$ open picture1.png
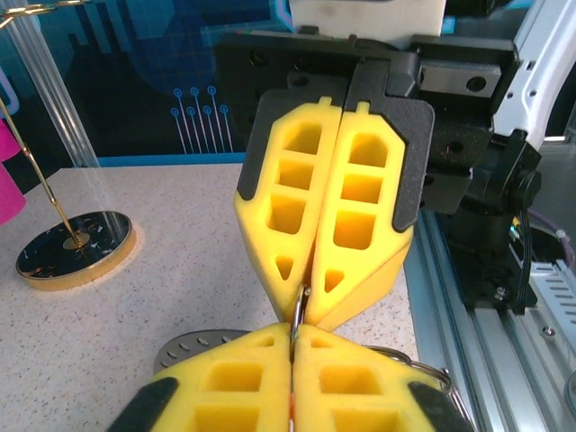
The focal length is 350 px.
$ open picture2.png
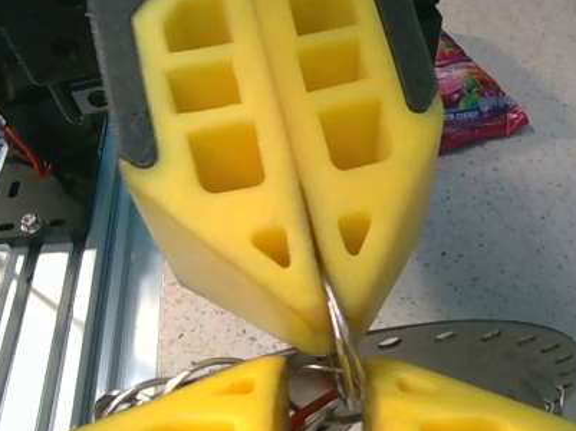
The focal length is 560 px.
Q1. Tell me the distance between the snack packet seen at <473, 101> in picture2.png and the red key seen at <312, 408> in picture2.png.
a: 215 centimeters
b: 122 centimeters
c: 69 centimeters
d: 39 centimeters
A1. d

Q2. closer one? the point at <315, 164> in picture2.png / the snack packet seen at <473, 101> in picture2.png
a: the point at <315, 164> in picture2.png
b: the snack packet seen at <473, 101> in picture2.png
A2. a

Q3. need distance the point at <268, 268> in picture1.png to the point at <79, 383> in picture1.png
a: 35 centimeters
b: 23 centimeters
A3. a

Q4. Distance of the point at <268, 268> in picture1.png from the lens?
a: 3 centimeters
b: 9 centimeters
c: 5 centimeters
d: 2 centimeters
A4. b

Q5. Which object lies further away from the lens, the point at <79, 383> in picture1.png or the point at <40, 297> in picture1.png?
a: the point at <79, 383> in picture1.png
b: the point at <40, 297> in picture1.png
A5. b

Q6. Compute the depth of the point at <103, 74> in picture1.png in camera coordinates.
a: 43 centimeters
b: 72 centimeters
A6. b

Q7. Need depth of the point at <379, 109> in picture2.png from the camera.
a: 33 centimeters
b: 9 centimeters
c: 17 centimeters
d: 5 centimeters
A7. b

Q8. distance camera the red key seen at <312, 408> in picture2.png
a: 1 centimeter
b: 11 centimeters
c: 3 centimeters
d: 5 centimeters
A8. b

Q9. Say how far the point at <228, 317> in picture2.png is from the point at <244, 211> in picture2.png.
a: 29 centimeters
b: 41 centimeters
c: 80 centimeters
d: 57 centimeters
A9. a

